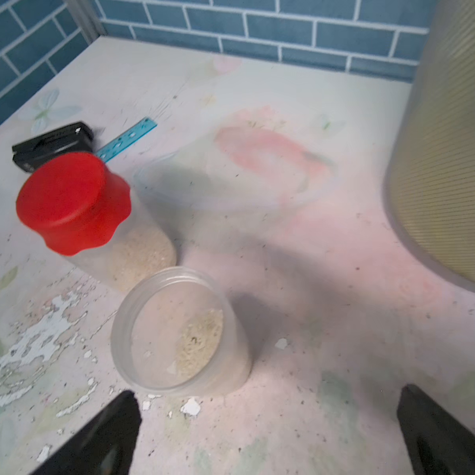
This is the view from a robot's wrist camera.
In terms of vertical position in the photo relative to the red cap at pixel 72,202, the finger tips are further down.
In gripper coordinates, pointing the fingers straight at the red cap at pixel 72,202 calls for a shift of 13 cm left and 3 cm up.
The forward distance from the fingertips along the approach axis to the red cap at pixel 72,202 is 12 cm.
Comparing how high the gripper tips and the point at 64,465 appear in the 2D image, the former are higher.
